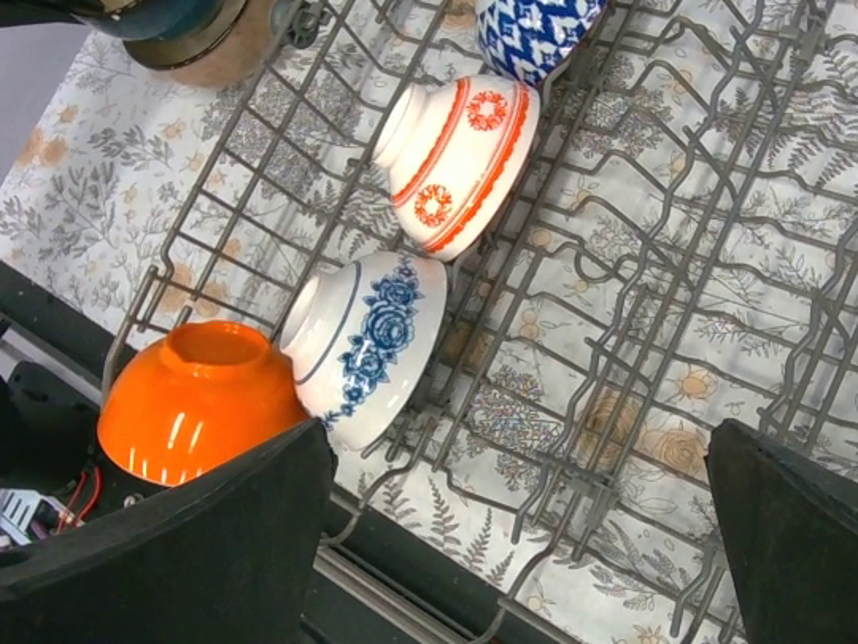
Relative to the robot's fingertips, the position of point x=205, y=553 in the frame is lower.
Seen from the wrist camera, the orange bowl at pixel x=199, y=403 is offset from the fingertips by 7 inches to the left.
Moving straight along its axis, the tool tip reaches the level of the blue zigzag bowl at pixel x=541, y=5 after 12 inches.
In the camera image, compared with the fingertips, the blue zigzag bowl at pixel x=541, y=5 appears higher.
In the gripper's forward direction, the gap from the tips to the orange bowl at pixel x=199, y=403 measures 5 inches.
